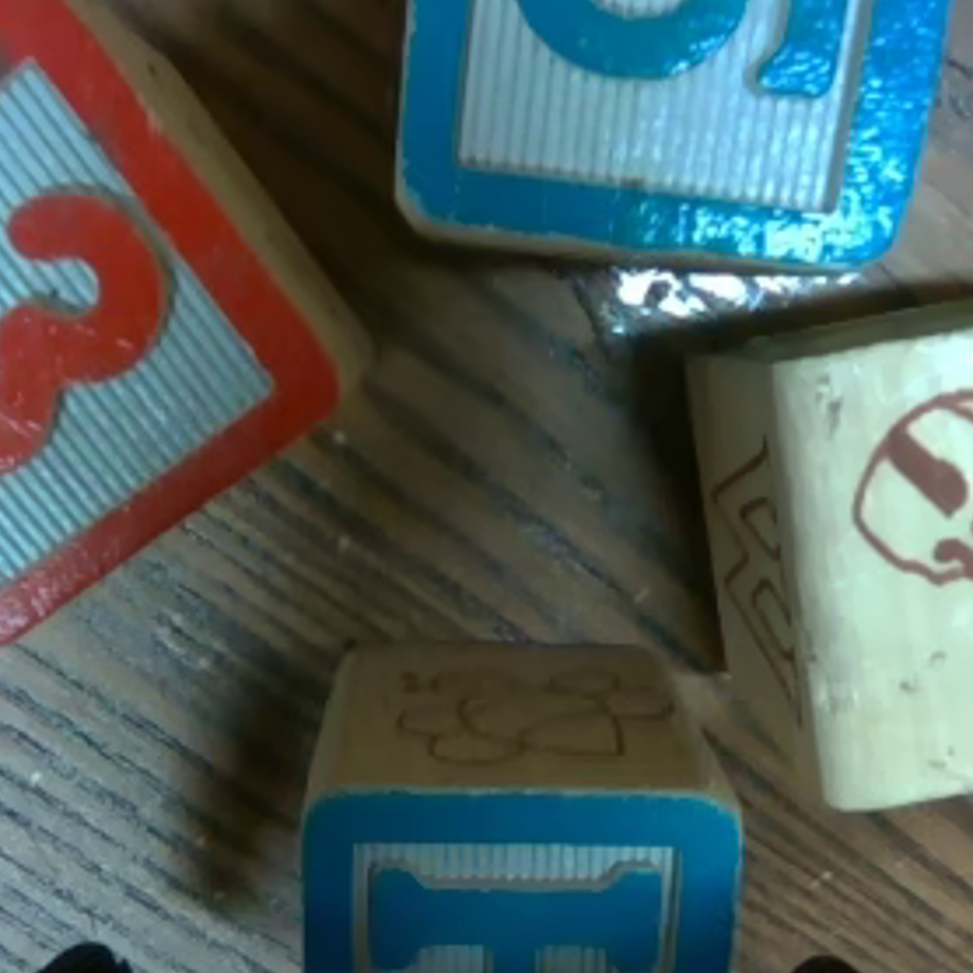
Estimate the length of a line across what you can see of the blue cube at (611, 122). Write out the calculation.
Physical size ~ 3.0 cm
Endpoints: (400, 122), (929, 122)
Apparent size = 929 - 400 = 529 px
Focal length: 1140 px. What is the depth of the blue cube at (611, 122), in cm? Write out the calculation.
Depth = focal length * physical size / apparent size = 1140 * 3.0 / 529 = 6.5 cm
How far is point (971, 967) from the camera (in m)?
0.116
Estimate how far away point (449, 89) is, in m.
0.063
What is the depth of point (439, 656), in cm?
10.0
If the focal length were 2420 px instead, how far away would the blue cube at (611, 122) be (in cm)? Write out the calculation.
Depth = focal length * physical size / apparent size = 2420 * 3.0 / 529 = 13.7 cm
